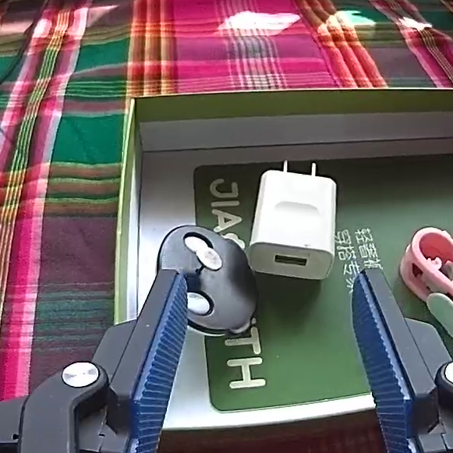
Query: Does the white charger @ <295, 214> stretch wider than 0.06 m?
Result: No.
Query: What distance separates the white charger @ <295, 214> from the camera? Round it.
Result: 19 cm.
